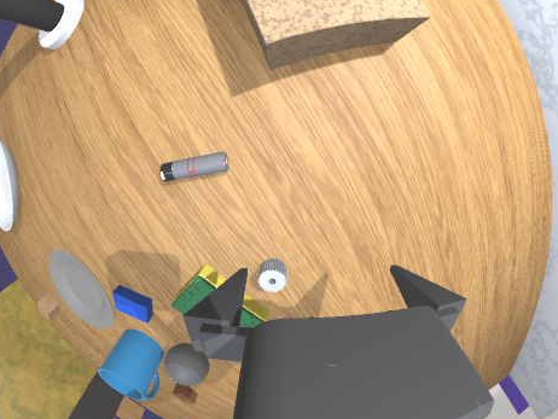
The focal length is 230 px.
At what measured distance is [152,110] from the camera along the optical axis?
0.194 metres

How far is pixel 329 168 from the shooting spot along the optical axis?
212 mm

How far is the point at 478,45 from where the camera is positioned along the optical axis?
157 mm

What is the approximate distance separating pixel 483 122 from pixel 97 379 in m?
2.361

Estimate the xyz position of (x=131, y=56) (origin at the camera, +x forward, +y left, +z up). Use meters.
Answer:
(0.173, 0.159, 0.165)

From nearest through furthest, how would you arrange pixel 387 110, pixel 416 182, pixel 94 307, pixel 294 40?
pixel 294 40
pixel 387 110
pixel 416 182
pixel 94 307

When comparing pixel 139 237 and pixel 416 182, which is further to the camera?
pixel 139 237

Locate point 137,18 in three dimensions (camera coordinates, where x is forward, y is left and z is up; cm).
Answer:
(15.8, 15.7, 21.2)

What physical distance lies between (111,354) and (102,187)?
249 mm

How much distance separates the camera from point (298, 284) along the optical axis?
25.2cm

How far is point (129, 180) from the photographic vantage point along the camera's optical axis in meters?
0.216

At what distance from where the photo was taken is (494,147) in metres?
0.198

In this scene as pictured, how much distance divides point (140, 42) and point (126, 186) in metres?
0.162

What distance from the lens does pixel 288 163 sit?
0.693 feet

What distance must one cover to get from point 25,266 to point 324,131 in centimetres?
63.1

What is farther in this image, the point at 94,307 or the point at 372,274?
the point at 94,307

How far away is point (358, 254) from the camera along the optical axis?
24.0 centimetres
